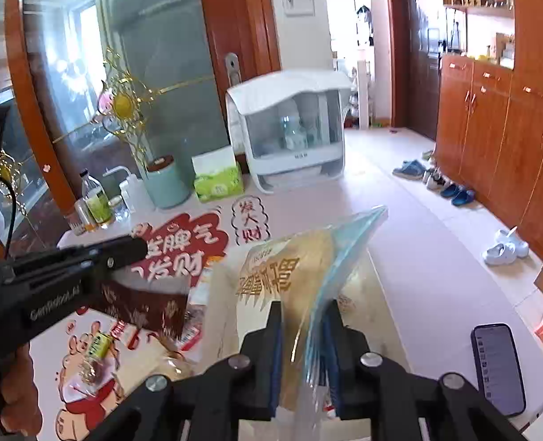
Any idea how far the phone at (498, 369) is from point (178, 57)?
=> About 98.4 cm
What is the distance between the camera and point (536, 214)?
=> About 106.2 cm
How far does the phone at (498, 369) lie from the point of view of this shot?
=> About 23.6 cm
please estimate depth for point (227, 166)
=> About 74.7 cm
Which is the more faraway one, point (177, 65) or point (429, 182)?
=> Point (429, 182)
the camera and point (505, 318) less than 60 cm apart? Yes or no?
=> Yes
Which of point (178, 57) and point (399, 245) is at the front, depth-wise?
=> Point (399, 245)
